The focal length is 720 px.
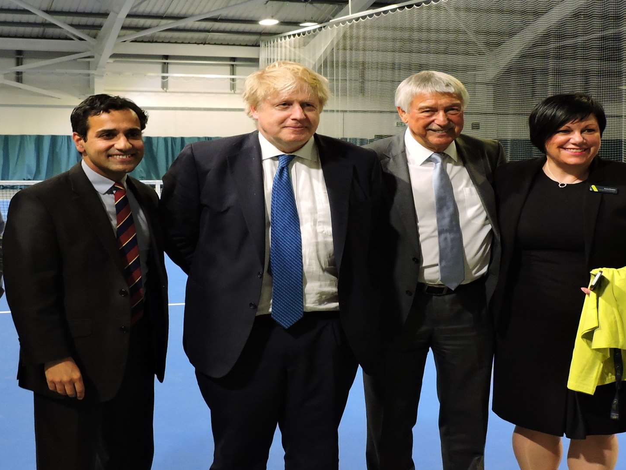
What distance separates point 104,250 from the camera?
2.20 meters

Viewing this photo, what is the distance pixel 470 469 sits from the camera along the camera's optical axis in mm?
2696

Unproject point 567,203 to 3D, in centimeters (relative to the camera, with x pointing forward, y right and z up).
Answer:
(255, 88, 11)

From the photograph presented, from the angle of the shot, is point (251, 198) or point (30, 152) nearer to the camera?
point (251, 198)

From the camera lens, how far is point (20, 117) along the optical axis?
59.1 ft

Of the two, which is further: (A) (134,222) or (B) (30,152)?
(B) (30,152)

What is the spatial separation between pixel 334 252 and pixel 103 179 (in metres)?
0.78

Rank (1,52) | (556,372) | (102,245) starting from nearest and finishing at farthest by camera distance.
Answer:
1. (102,245)
2. (556,372)
3. (1,52)

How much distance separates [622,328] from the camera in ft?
8.01

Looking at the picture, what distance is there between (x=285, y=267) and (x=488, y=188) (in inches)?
36.5

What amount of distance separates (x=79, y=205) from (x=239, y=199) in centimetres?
50

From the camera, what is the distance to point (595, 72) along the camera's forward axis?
10.8 m

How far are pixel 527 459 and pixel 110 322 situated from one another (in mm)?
1639

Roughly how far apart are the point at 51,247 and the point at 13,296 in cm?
18

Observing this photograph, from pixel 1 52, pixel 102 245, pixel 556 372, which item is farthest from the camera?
pixel 1 52

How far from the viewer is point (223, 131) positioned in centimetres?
1965

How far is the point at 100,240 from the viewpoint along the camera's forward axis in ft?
7.20

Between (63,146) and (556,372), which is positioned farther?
(63,146)

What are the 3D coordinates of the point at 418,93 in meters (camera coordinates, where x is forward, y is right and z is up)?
(2.63, 0.38, 0.51)

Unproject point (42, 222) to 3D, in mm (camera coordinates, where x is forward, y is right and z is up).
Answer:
(2106, -806, 38)

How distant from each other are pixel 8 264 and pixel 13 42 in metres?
16.3

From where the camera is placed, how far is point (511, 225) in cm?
260

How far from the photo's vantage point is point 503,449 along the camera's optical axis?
356cm
